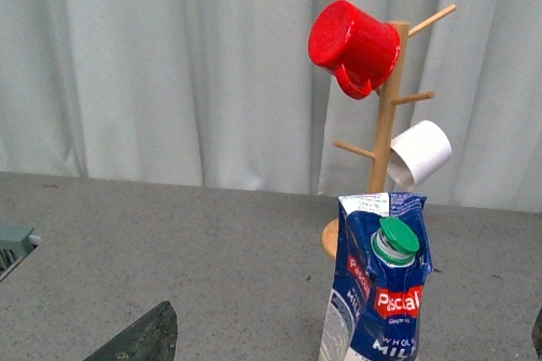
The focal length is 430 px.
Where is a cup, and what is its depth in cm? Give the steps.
Position in the image: (356, 46)
Edges: (311, 28), (390, 71)
Span in the image = √((390 − 311)² + (71 − 28)²) = 90 px
True span ≈ 9.4 cm
Distance = focal length × true span / span in the image = 430 × 9.4 / 90 = 44.9 cm
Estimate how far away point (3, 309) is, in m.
0.478
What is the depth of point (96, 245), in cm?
58.7
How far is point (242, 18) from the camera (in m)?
0.598
